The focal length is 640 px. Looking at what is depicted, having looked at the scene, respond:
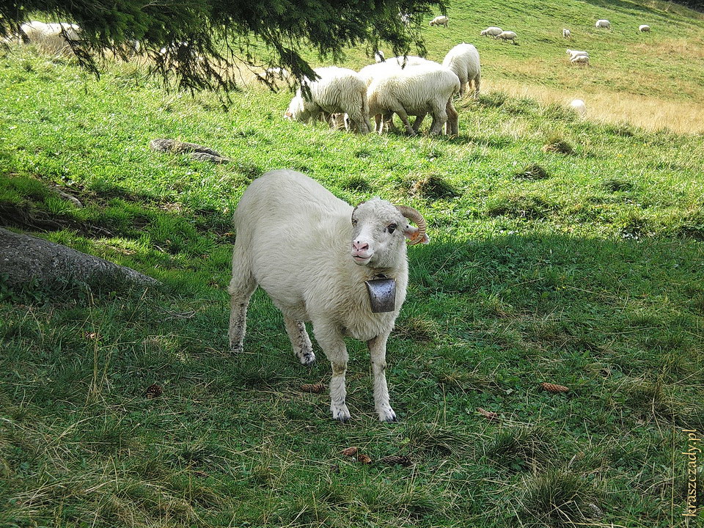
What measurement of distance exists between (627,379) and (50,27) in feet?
59.5

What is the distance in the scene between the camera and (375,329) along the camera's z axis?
468 cm

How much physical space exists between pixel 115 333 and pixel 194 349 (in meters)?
0.66

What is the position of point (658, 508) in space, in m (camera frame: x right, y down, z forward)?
(1.76, 1.41, 3.67)

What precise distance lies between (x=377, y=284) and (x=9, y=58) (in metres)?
14.3

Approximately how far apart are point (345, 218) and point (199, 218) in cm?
425

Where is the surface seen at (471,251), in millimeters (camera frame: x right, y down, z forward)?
(1427, -154, 7641)

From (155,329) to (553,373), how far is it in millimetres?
3455

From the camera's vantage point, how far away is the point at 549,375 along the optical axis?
5.36 m

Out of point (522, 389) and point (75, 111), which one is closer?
point (522, 389)

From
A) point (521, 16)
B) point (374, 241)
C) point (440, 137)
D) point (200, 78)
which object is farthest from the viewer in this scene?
point (521, 16)

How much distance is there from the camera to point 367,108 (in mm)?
14969

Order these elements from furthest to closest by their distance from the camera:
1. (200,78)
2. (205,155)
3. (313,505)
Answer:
(205,155) → (200,78) → (313,505)

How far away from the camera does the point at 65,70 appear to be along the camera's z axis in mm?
14789

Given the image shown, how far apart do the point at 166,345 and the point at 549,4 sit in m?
43.9

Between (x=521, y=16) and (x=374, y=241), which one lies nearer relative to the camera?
(x=374, y=241)

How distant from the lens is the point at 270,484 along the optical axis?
371cm

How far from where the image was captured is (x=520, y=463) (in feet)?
13.5

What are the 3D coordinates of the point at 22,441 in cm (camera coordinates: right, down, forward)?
(-190, 103, 368)

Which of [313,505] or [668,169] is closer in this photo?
[313,505]

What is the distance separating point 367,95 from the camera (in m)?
14.9

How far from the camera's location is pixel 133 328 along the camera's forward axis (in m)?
5.53

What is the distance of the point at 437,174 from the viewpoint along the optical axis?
34.9ft
